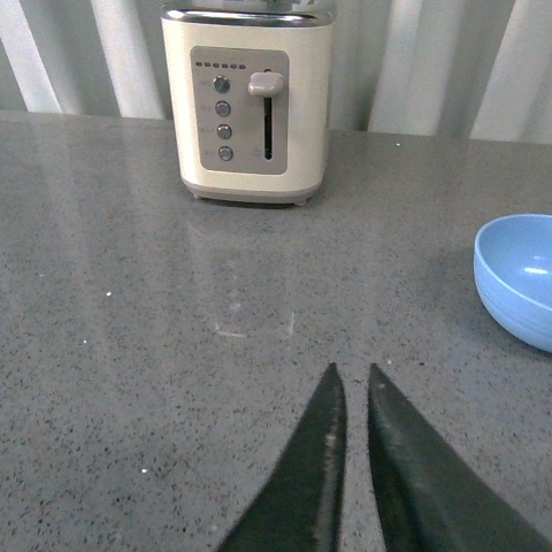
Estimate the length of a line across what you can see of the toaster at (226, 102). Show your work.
True span ≈ 14.3 cm
Edge pixels: (171, 102), (328, 102)
Span in the image = 328 - 171 = 157 px
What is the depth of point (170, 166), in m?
0.572
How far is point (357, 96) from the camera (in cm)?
69.3
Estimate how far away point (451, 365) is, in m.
0.302
